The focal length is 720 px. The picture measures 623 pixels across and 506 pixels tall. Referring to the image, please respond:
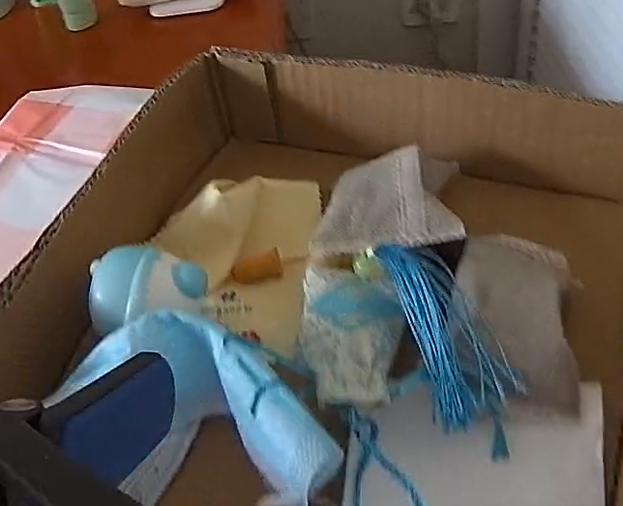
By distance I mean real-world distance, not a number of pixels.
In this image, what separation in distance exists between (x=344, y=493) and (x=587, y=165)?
0.203 metres

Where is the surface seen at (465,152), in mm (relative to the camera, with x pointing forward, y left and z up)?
(362, -79, 51)

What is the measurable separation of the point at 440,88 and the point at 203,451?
20.0 cm

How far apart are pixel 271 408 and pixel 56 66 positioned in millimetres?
504

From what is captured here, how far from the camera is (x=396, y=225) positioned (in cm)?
31.1

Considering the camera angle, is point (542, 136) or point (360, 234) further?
point (542, 136)

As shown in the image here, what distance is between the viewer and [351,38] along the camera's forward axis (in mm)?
1013

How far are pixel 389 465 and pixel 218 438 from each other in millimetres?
79

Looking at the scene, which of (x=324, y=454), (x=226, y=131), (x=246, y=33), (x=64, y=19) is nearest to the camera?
(x=324, y=454)

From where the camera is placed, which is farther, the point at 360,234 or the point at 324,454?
the point at 360,234

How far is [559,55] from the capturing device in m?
0.841

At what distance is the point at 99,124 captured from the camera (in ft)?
1.517

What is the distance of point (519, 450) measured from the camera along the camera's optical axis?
9.95 inches

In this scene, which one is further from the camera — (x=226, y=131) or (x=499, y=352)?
(x=226, y=131)

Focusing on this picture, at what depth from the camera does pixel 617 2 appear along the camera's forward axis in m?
0.641

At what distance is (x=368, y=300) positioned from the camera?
0.287 meters

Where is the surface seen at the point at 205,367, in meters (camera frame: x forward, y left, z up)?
(0.276, 0.041, -0.044)

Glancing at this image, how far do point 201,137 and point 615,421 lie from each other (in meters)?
0.258

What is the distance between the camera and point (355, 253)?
0.310 metres

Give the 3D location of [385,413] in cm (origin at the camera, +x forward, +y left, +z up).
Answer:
(26.0, -2.6, -5.9)

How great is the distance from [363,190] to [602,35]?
50.6cm

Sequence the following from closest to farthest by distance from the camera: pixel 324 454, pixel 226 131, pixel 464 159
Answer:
pixel 324 454, pixel 464 159, pixel 226 131

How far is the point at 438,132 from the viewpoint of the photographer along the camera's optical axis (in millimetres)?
359
